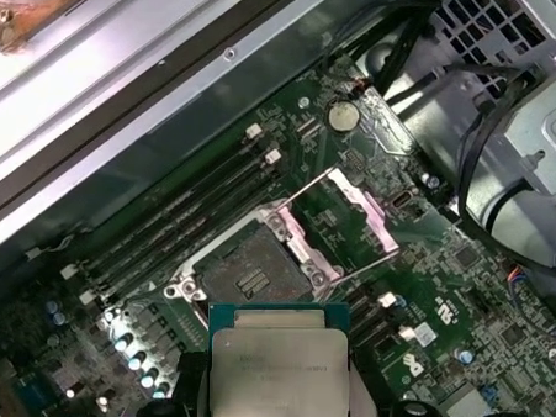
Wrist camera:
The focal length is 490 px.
Question: Quick one: depth of the motherboard at column 464, row 311 (m)?
Answer: 0.331 metres

Question: Quick one: depth of the cpu at column 278, row 390 (m)?
Answer: 0.153 metres

Question: Quick one: depth of point column 359, row 168 (m)?
Answer: 0.328 metres

Question: Quick one: depth of point column 127, row 375 (m)?
Answer: 0.320 metres

Question: Quick one: depth of point column 287, row 42 (m)?
Answer: 0.210 metres

